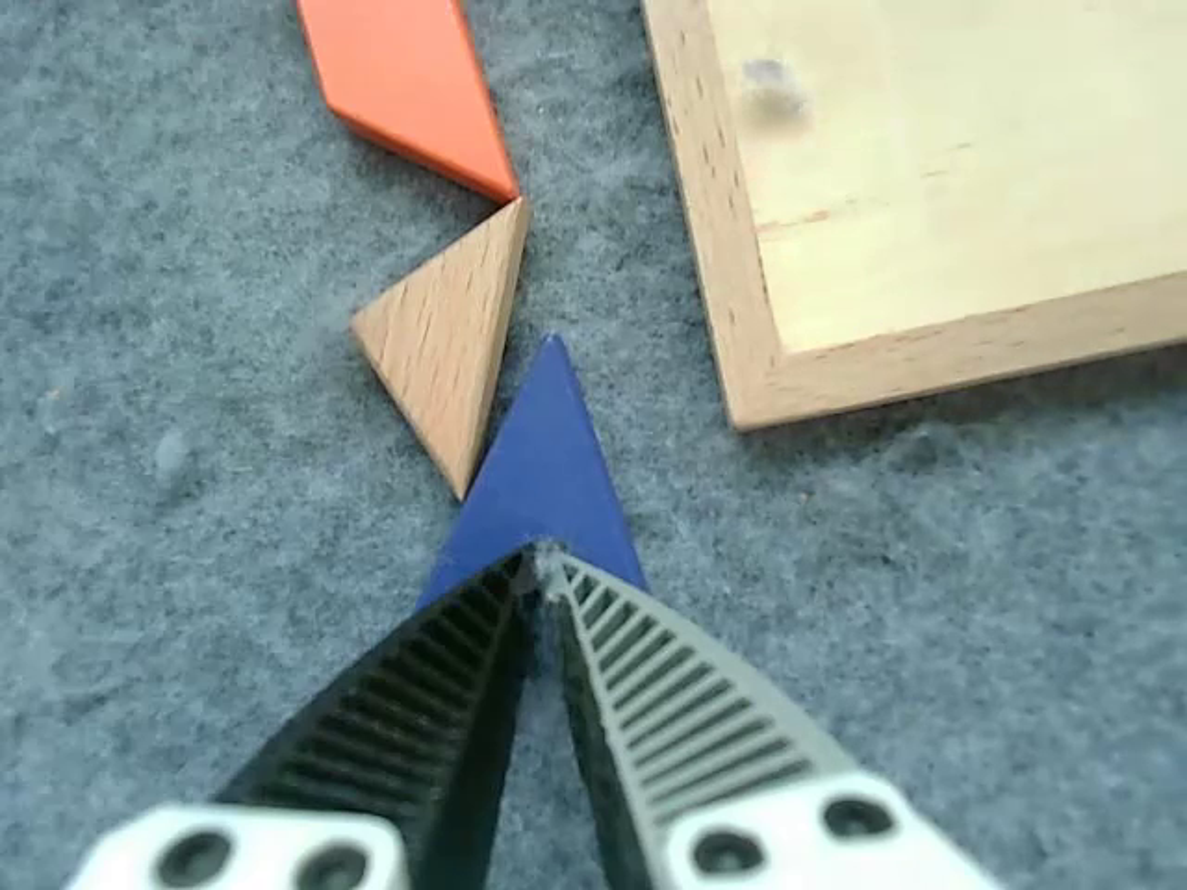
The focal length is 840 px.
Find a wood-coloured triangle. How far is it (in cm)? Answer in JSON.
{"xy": [447, 342], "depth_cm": 13.1}
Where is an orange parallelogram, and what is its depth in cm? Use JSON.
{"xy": [399, 76], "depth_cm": 13.4}
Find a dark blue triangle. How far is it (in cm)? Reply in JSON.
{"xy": [540, 466], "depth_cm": 12.8}
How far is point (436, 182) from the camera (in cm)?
14.2
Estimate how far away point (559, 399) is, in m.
0.13
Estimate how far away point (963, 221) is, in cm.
12.9
